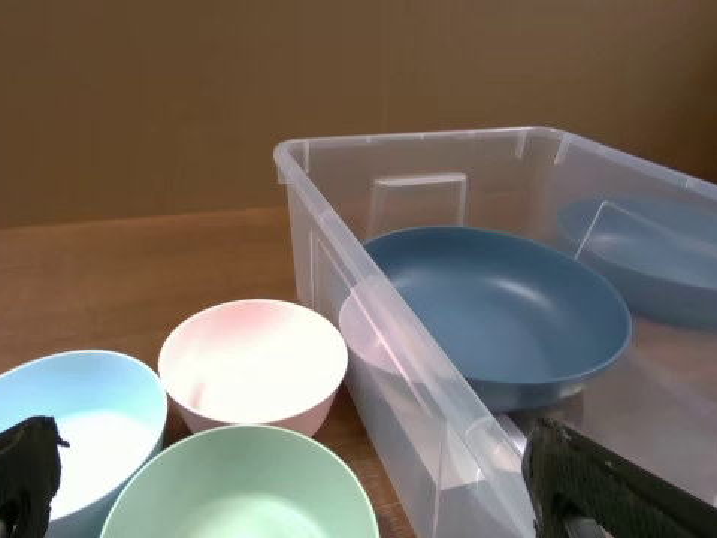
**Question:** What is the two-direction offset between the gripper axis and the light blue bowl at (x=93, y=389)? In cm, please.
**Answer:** Left by 13.1 cm, down by 13.5 cm.

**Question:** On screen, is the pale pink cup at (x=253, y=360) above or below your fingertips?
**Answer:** Above.

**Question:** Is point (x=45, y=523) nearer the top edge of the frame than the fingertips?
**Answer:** No.

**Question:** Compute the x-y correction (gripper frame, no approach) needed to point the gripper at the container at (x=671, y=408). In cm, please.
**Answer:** Right by 25.8 cm, down by 15.7 cm.

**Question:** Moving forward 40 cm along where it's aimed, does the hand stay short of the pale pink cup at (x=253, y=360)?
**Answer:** No.

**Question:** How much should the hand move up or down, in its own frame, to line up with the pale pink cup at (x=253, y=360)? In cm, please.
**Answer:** Down by 14.5 cm.

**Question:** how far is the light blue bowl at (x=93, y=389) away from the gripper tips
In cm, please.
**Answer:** 25.8 cm.

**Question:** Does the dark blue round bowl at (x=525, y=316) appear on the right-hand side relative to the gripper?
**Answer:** Yes.

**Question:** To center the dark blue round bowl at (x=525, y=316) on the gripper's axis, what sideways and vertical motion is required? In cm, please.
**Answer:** Right by 17.7 cm, down by 12.4 cm.

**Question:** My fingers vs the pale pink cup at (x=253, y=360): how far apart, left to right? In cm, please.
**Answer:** Left by 3.2 cm.

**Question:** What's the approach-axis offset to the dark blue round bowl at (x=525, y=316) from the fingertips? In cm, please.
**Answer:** 25.0 cm.

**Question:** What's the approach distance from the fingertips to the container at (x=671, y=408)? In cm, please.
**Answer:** 18.4 cm.

